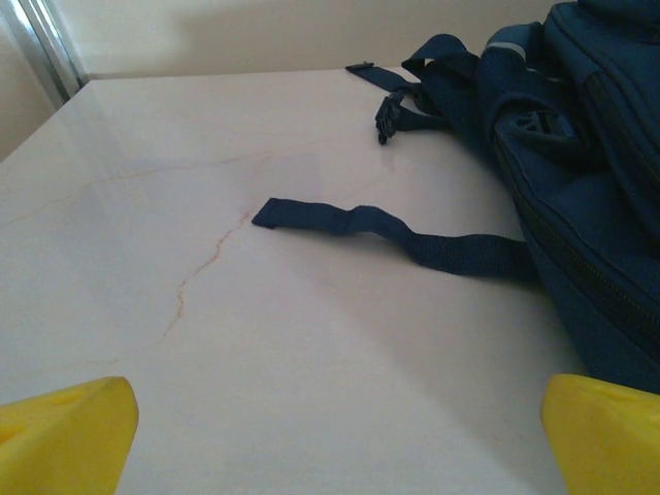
### What is the distance between the point at (120, 443) and the point at (217, 324), measured point to point?
A) 0.052 m
B) 0.073 m
C) 0.103 m
D) 0.037 m
C

### So how far away from us is the point at (645, 436) in this picture?
A) 0.042 m
B) 0.099 m
C) 0.153 m
D) 0.064 m
D

### Out of the point at (120, 443) and the point at (152, 22), which is closer in?
A) the point at (152, 22)
B) the point at (120, 443)
B

### Measure how far the point at (374, 282) and the point at (384, 352) are from each other.
A) 0.041 m
B) 0.075 m
A

### i need the depth for the point at (315, 308)
A) 0.084 m
B) 0.196 m
C) 0.055 m
D) 0.128 m
B

### Tell me the distance from the viewpoint to the point at (217, 324).
A) 0.750 m
B) 1.482 m
C) 0.380 m
D) 0.192 m
D

### Tell me how far into the scene the point at (374, 282) sits, measured from the camera.
A) 0.407 m
B) 0.206 m
B

### What's the distance between the point at (152, 22) and the point at (645, 436)?
A) 0.346 m
B) 0.498 m
B

